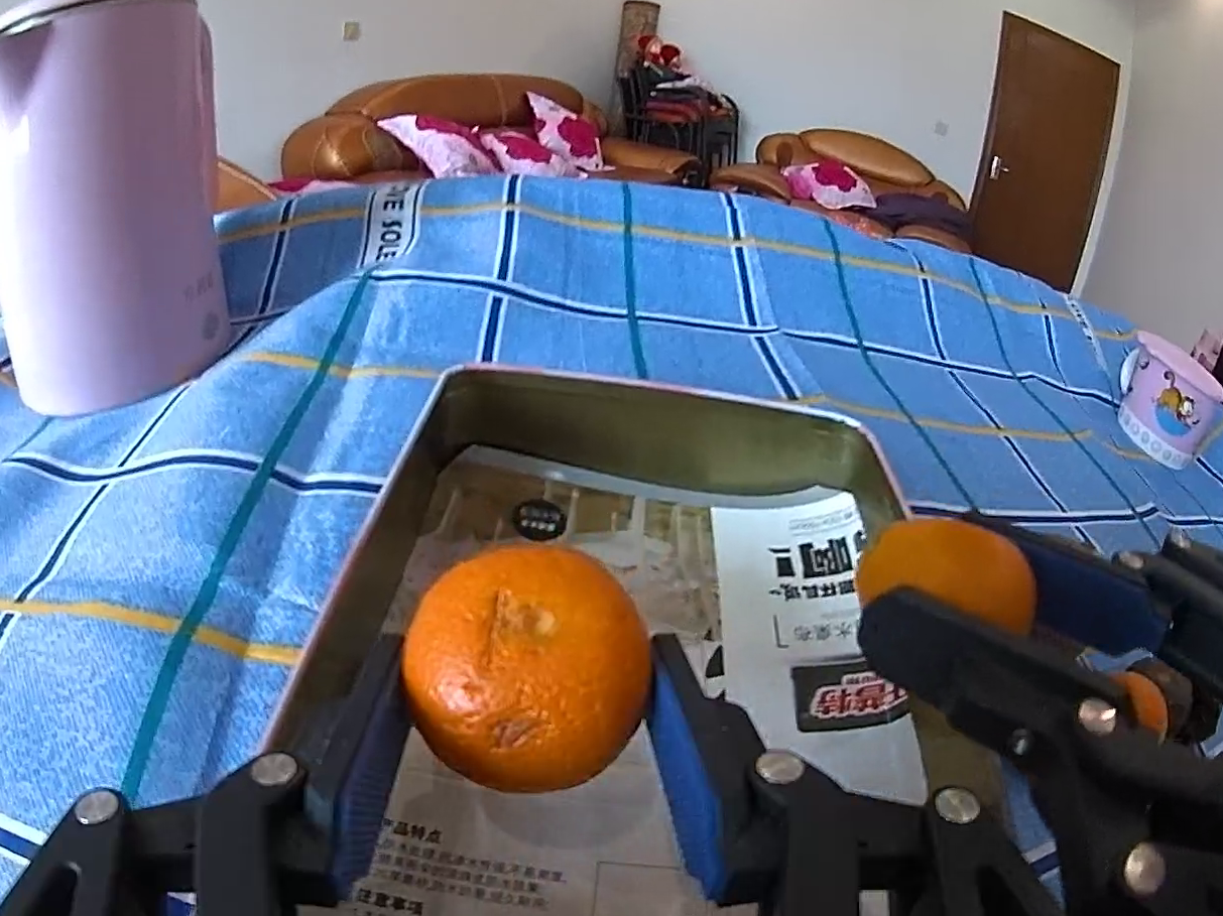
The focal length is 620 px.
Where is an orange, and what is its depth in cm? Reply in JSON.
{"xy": [524, 649], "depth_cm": 9.7}
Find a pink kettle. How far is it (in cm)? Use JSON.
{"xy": [99, 153], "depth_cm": 19.5}
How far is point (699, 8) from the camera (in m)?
3.144
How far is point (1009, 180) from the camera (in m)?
2.661
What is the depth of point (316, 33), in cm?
189.1
